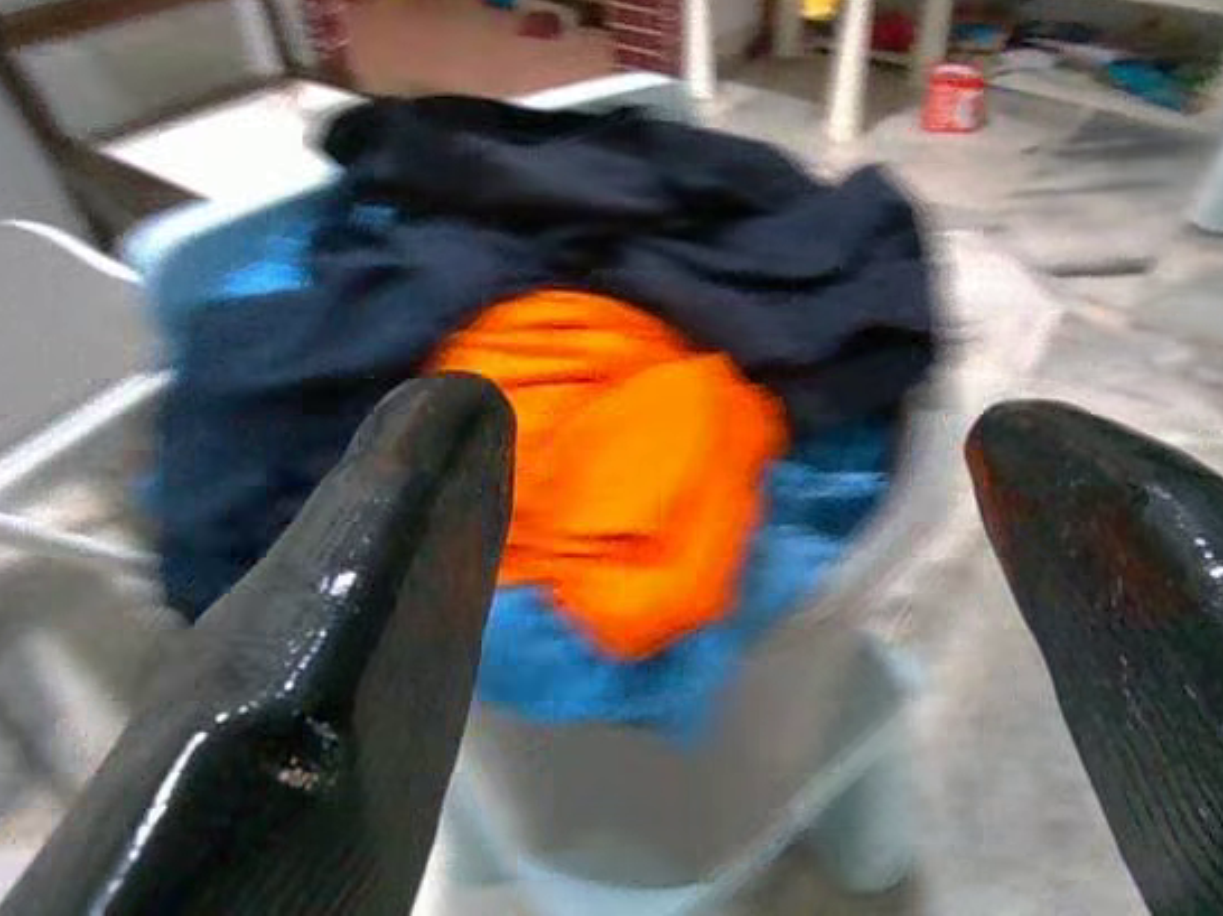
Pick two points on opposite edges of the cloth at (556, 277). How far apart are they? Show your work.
Physical span: about 34.6 cm
Edge pixels: (169, 392), (889, 180)
Span in the image = sqrt((889 - 169)^2 + (392 - 180)^2) = 751 px
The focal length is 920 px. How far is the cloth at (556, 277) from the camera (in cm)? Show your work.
Depth = focal length * physical span / span in the image = 920 * 34.6 / 751 = 42.4 cm
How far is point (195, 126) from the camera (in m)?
1.099
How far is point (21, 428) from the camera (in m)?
0.710
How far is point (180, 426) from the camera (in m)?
0.365
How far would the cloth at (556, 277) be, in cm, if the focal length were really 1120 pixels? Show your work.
Depth = focal length * physical span / span in the image = 1120 * 34.6 / 751 = 51.6 cm
